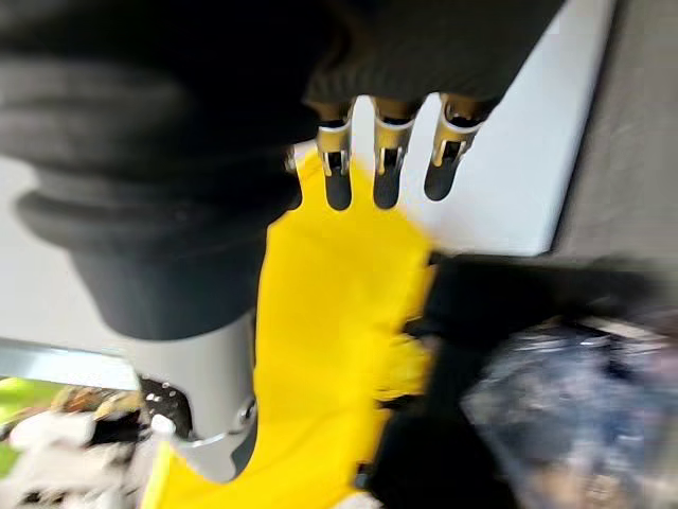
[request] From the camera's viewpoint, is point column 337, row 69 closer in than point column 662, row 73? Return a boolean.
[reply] True
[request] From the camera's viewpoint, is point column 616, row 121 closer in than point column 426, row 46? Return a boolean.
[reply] False
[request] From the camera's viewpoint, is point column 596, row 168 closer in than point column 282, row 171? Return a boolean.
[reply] False
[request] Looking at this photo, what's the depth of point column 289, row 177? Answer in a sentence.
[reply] Point column 289, row 177 has a depth from the camera of 6.8 cm.
